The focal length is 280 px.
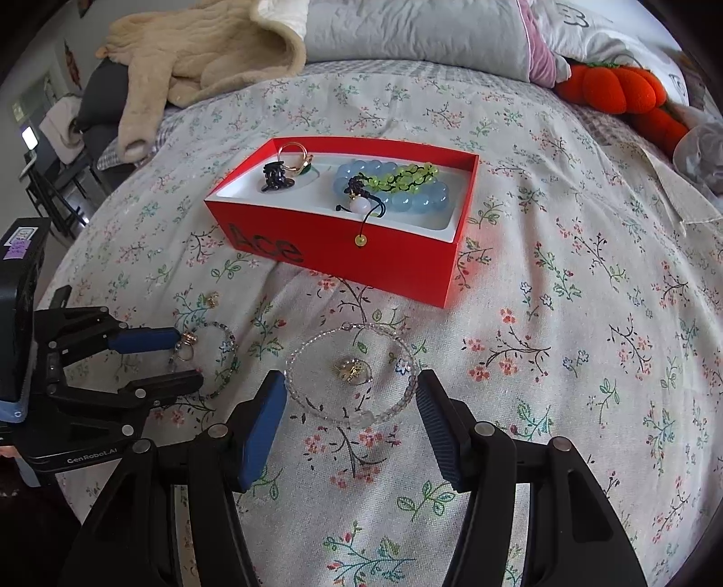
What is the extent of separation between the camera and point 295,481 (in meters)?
0.118

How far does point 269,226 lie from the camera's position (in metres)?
0.169

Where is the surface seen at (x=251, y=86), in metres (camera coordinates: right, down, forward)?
(-0.201, -0.433, 0.395)

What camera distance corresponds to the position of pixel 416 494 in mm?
109

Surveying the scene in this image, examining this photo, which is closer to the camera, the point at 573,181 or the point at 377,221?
the point at 377,221

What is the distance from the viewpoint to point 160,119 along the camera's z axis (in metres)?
0.588

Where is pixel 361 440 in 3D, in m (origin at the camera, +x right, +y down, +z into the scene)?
(0.004, 0.069, 0.130)

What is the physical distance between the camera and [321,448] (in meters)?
0.128

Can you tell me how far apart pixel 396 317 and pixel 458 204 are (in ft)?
0.250

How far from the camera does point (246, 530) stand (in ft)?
0.329

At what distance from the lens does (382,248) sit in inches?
5.53

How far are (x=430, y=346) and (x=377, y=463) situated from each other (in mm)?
70

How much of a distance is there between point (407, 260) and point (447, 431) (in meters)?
0.089

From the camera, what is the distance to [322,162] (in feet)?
0.651

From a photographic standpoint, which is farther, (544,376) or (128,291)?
(128,291)

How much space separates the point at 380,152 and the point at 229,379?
0.192 m

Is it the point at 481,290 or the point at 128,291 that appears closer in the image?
the point at 481,290

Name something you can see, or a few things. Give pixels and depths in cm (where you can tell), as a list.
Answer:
- beige plush blanket [203, 49]
- gold charm [350, 370]: 15.2 cm
- clear beaded bracelet [316, 406]
- orange plush pumpkin [619, 90]
